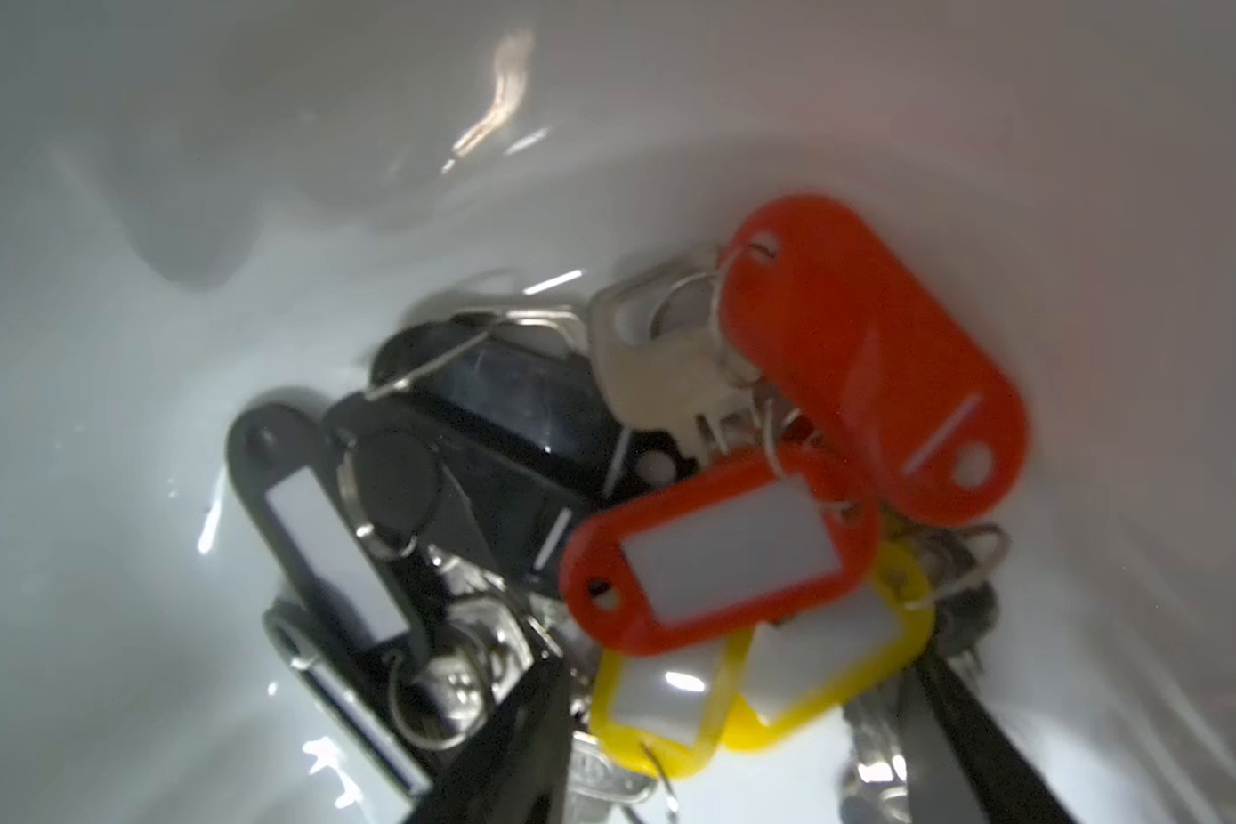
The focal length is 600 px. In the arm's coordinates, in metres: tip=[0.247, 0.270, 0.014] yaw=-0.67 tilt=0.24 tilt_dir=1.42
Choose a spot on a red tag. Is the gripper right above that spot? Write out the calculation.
Red tag: pixel (712, 557)
Spot straight below the gripper: (713, 694)
Error right in the picture ≈ 0.001 m
Error up in the picture ≈ 0.030 m
Picture right, in the arm's axes = (cos(yaw), sin(yaw)) = (cos(-0.67), sin(-0.67)) = (0.784, -0.621)
Picture up, in the arm's axes = (-sin(yaw), cos(yaw)) = (0.621, 0.784)
Move = error right * picture right + error up * picture up = 0.001 * (0.784, -0.621) + 0.030 * (0.621, 0.784) = (0.019, 0.023) m
Target = tip + move = (0.247, 0.270) + (0.019, 0.023) = (0.266, 0.293) m
Distance to move = sqrt(0.019^2 + 0.023^2) = 0.030 m
Lined up (within 0.02 m)? 0.030 >= 0.02, so no
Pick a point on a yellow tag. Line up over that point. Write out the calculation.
Yellow tag: pixel (819, 658)
Spot straight below the gripper: (713, 694)
Error right in the picture ≈ 0.015 m
Error up in the picture ≈ 0.015 m
Picture right, in the arm's axes = (cos(yaw), sin(yaw)) = (cos(-0.67), sin(-0.67)) = (0.784, -0.621)
Picture up, in the arm's axes = (-sin(yaw), cos(yaw)) = (0.621, 0.784)
Move = error right * picture right + error up * picture up = 0.015 * (0.784, -0.621) + 0.015 * (0.621, 0.784) = (0.021, 0.002) m
Target = tip + move = (0.247, 0.270) + (0.021, 0.002) = (0.268, 0.272) m
Distance to move = sqrt(0.021^2 + 0.002^2) = 0.021 m
Lined up to begin with (within 0.02 m)? 0.021 >= 0.02, so no
